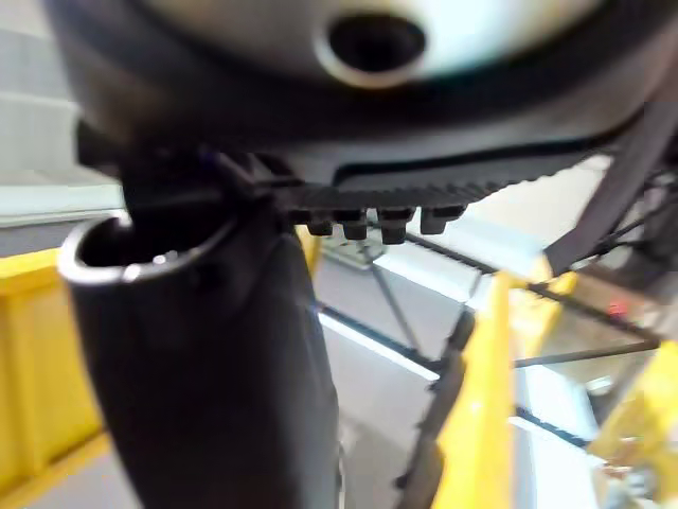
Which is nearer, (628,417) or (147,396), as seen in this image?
(147,396)

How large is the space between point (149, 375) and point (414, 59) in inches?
2.47

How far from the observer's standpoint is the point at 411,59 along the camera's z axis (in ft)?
0.156

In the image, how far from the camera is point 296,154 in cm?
5.6

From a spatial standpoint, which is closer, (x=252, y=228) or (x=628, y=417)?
(x=252, y=228)

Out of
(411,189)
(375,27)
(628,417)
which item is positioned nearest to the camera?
(375,27)

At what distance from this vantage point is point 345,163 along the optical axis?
58mm

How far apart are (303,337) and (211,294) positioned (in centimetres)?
2.3

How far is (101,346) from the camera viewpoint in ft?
0.157

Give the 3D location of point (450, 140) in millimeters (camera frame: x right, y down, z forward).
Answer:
(18, -20, 55)

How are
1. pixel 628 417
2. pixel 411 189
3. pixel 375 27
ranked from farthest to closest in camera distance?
pixel 628 417, pixel 411 189, pixel 375 27

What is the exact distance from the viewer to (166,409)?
0.052m

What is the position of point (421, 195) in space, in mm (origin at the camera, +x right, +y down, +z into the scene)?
(16, -14, 70)

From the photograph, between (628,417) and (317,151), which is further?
(628,417)

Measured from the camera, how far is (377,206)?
7.4 cm

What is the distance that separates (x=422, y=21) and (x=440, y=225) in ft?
0.293

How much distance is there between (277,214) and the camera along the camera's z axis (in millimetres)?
61

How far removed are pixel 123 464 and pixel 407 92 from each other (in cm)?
7.8

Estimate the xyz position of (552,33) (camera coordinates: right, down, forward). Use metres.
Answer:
(0.029, -0.032, 0.044)

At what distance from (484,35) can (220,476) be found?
0.084 m

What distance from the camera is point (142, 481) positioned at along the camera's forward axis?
0.183 ft

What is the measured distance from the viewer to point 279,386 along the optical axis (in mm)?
60
